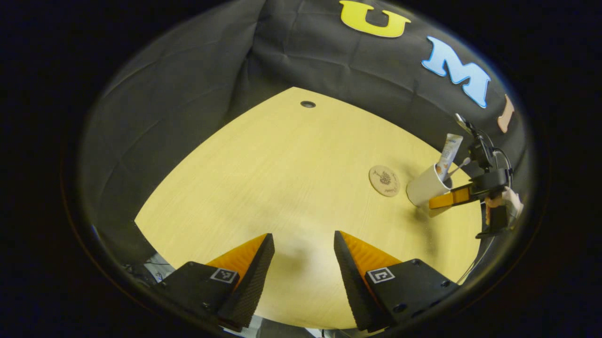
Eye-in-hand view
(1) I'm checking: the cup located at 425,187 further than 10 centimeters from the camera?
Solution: yes
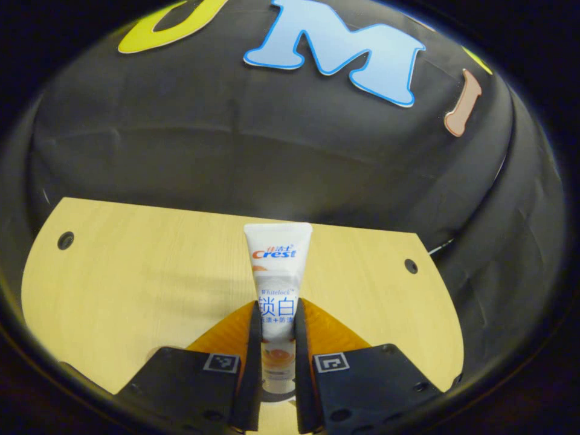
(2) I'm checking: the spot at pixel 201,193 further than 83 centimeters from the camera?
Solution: no
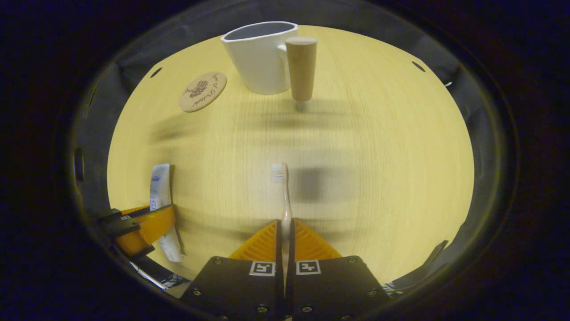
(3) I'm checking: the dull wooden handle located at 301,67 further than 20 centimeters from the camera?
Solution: no
